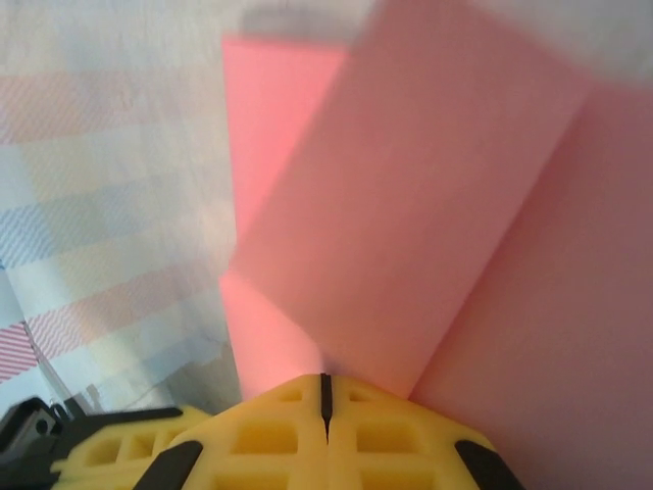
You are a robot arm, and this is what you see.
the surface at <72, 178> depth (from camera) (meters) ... 0.188
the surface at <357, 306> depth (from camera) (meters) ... 0.080
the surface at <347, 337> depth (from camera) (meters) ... 0.086
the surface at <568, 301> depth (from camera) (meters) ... 0.053
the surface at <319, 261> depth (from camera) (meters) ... 0.083
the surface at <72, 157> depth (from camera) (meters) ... 0.177
